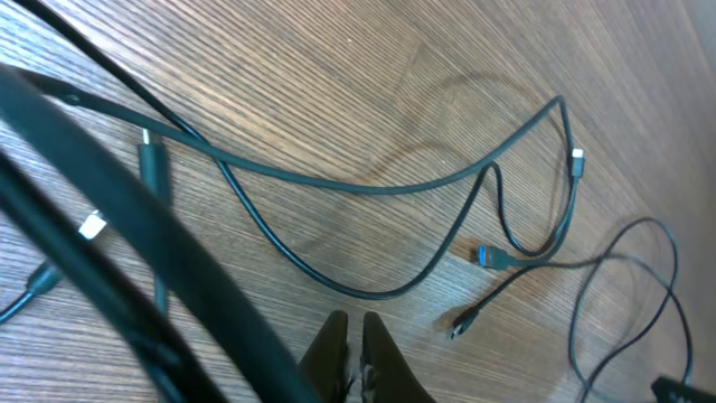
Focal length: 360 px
What's the camera depth reading for the spot at (622, 213)? No need to be exact.
Answer:
around 14 in
What's the camera depth reading for the spot at (45, 302)? No need to be exact.
Answer:
around 5 in
What's the camera depth reading for the spot at (452, 382)? No need to be exact.
Answer:
around 9 in
What's the camera depth reading for the spot at (424, 227)? No need to be exact.
Answer:
around 8 in
What's the camera depth reading for the spot at (584, 111)? No need to be exact.
Answer:
around 12 in
What's the camera depth reading for the spot at (253, 225)? No need to be exact.
Answer:
around 6 in
How far are the spot at (584, 111) and the spot at (253, 225) from each other? No need to be exact.
Answer:
around 11 in
Would you say the spot at (58, 288) sits under 2 in away from the camera? True or false?
Answer:
false
